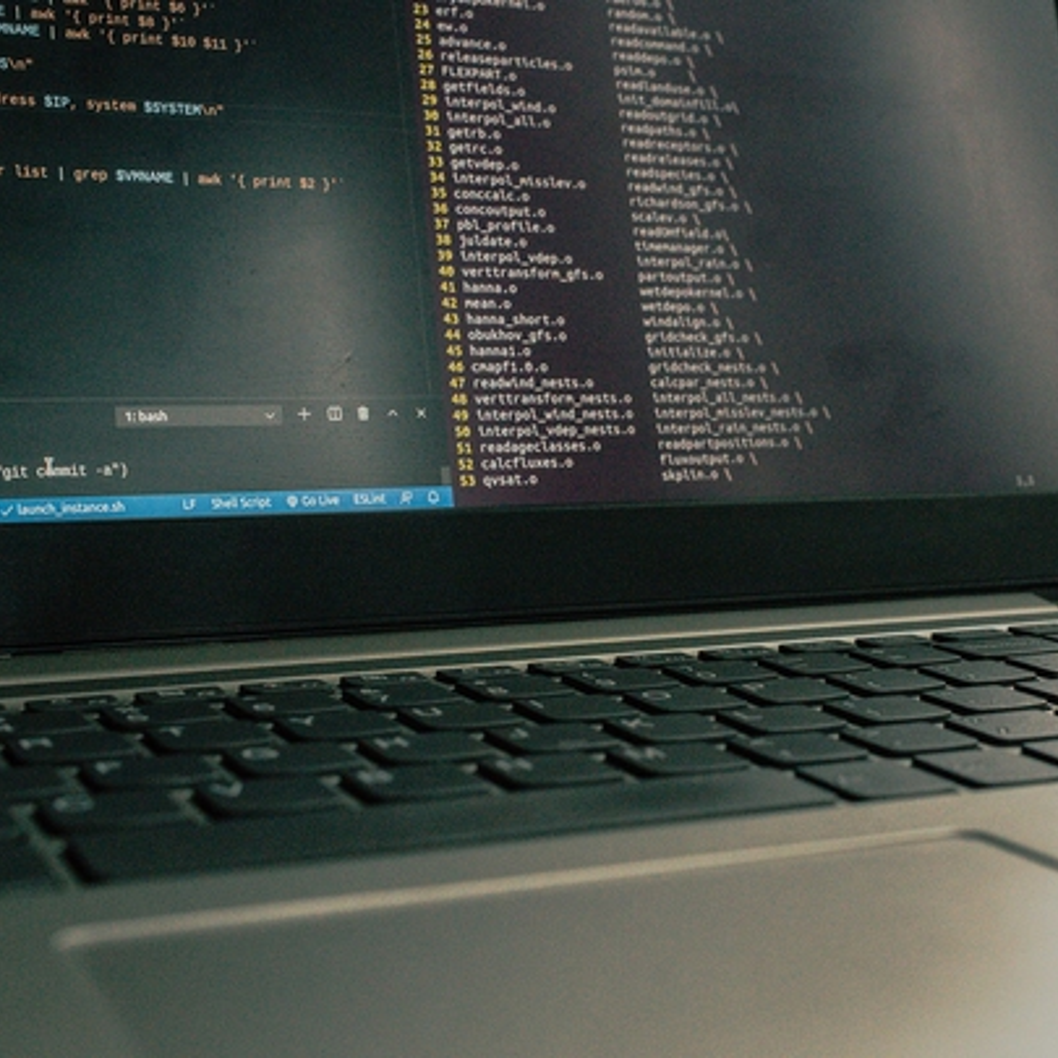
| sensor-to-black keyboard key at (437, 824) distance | 34 cm |
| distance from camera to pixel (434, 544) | 44 cm |
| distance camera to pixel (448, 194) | 45 cm |
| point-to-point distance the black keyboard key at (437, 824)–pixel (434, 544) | 11 cm |
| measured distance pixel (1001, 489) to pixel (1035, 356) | 3 cm |
